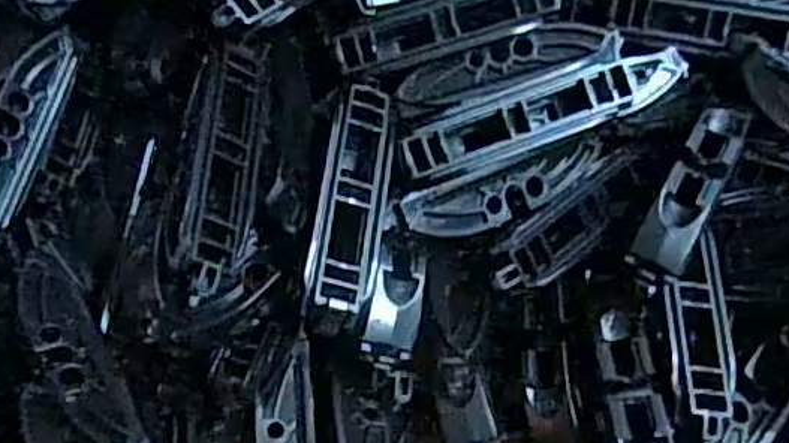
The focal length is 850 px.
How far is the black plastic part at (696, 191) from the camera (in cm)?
26.1
